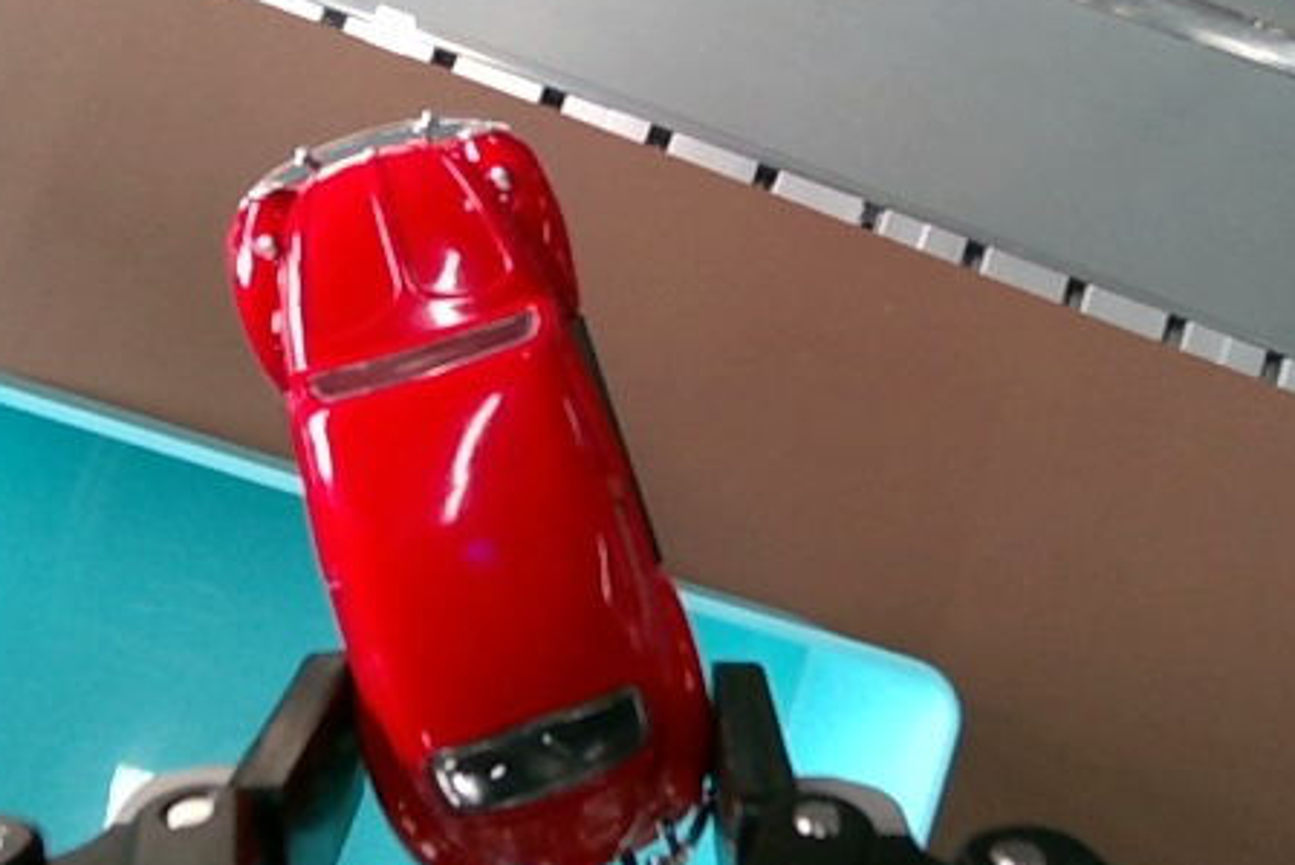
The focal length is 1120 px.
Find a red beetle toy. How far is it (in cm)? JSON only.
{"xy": [533, 713], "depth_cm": 13.0}
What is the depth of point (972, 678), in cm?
38.5
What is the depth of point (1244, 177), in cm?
121.5
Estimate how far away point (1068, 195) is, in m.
1.196
